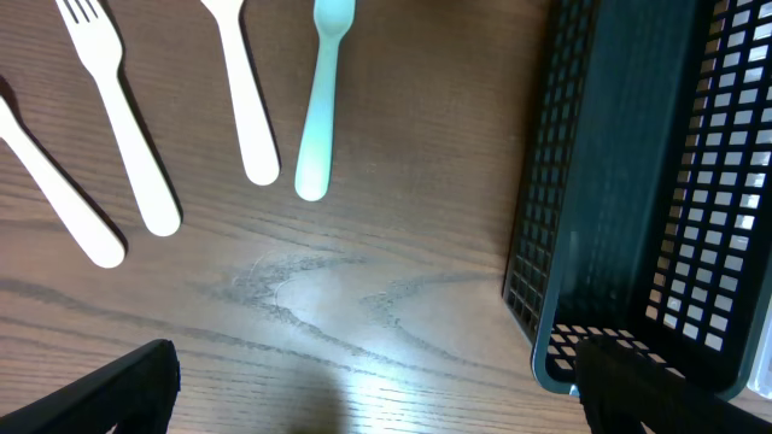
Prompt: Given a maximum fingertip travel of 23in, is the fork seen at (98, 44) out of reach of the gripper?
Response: No

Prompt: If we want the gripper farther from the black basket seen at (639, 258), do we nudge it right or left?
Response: Left

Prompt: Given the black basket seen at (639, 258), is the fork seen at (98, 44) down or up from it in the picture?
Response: Up

